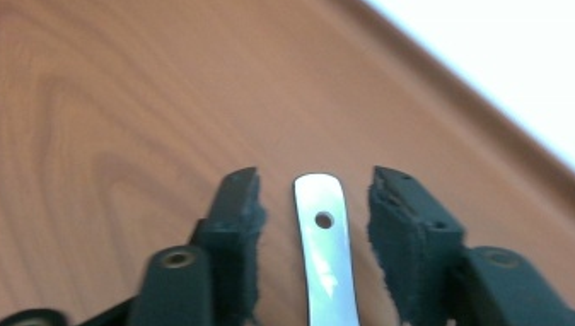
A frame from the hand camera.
The depth gap between the surface at (434, 203) and the farther surface at (499, 186) is 2.2 in.
Measured from the camera, the surface at (116, 267) is 5.2 in away.
The segment joining the surface at (434, 203) and the surface at (116, 267) has a length of 4.3 in.
In this image, the depth of the surface at (157, 224) is roughly 5.4 in.
Looking through the camera, the surface at (292, 94) is about 6.1 in away.
The direct distance between the surface at (60, 113) and the surface at (292, 94) works out to 3.9 in.
The estimated depth of the surface at (48, 215) from the camera is 5.5 in.
